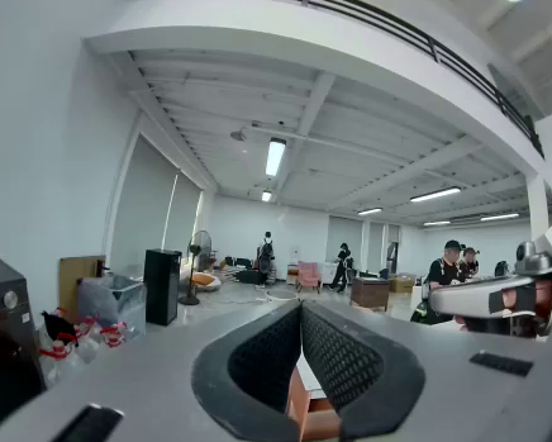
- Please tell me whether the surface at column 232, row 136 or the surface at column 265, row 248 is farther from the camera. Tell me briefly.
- The surface at column 265, row 248 is farther.
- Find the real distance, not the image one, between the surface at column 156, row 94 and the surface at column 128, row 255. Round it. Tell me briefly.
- My estimate is 2.2 m.
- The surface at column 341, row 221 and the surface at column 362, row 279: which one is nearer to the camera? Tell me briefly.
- The nearer one is the surface at column 362, row 279.
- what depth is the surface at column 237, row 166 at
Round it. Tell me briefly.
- The surface at column 237, row 166 sits about 4.1 m away.
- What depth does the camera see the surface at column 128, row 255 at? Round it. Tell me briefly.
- Roughly 2.5 m from the viewpoint.
